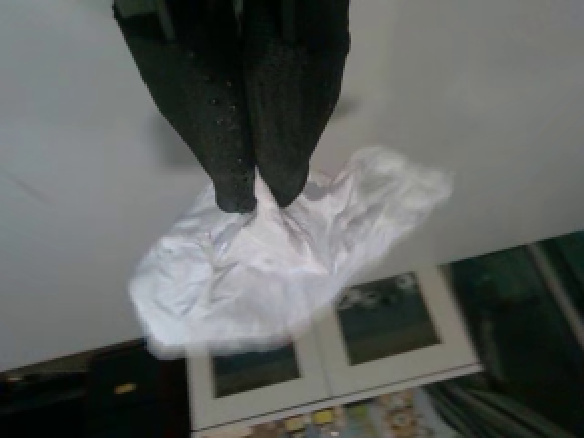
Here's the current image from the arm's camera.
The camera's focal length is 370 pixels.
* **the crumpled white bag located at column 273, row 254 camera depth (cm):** 11.6
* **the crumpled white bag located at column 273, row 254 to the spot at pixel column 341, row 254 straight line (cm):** 2.8
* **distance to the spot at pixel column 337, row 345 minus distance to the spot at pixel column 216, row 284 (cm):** 78.8
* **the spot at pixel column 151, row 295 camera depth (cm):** 12.0
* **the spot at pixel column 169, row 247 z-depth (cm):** 11.7
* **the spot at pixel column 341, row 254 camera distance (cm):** 13.1
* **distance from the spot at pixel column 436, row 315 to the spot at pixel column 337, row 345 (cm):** 25.0
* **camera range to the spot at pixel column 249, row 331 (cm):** 12.8
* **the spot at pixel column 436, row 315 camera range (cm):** 89.6
